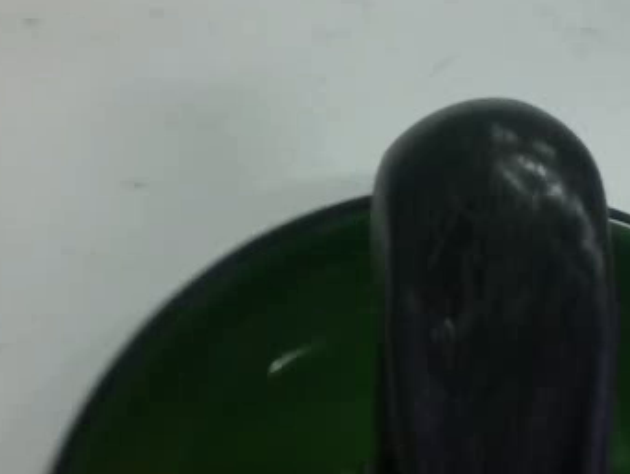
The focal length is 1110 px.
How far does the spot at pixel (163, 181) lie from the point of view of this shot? 33.1 centimetres.
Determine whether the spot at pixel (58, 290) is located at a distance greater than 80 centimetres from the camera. No.
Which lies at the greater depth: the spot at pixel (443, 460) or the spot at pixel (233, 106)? The spot at pixel (233, 106).
